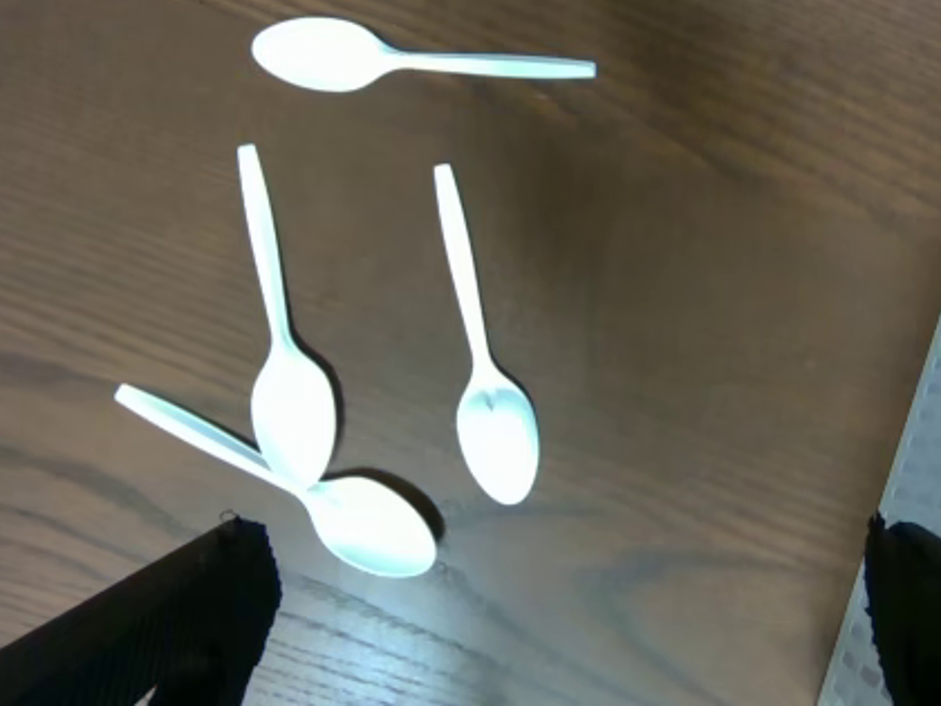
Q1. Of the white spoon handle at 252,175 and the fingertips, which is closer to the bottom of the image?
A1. The fingertips are nearer the bottom of the image than the white spoon handle at 252,175.

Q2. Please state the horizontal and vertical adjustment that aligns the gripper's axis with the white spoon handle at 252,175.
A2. The alignment correction needed for the white spoon handle at 252,175 in the gripper's frame is 15.5 centimeters to the left and 2.9 centimeters down.

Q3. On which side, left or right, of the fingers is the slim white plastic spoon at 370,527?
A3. Pretty sure it's left.

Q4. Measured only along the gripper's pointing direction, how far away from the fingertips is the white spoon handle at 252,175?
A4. I'd say 27.8 centimeters.

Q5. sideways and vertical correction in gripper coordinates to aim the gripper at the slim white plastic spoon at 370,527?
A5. Move 9.0 centimeters to the left and 17.0 centimeters down.

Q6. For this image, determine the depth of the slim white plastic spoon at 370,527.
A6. Around 33.7 centimeters.

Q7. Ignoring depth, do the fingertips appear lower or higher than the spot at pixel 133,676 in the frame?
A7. The fingertips are higher in the frame.

